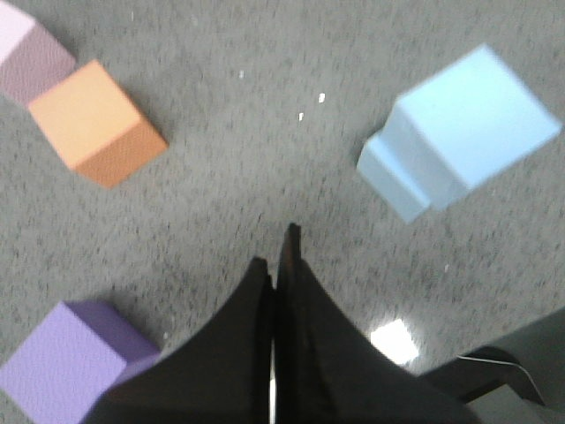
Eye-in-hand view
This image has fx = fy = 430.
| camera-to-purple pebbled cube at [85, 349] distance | 26.1 centimetres |
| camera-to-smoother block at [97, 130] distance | 29.5 centimetres |
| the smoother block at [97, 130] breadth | 6.0 centimetres |
